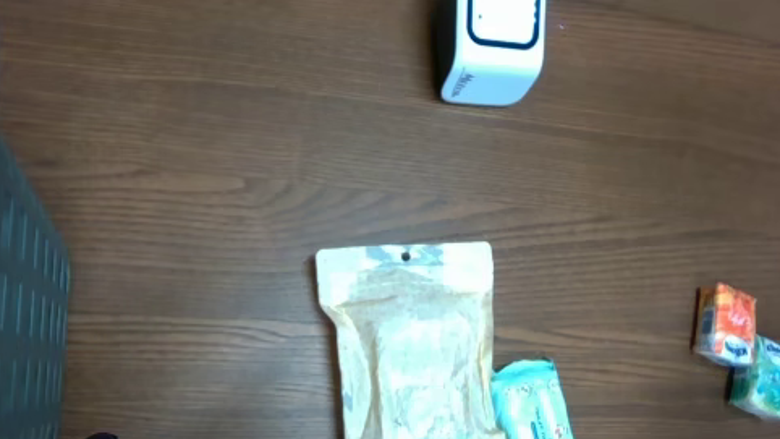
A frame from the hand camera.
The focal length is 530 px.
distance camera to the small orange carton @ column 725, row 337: 52.9cm
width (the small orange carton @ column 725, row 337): 5.7cm
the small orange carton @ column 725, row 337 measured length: 7.9cm
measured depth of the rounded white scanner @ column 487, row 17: 46.7cm
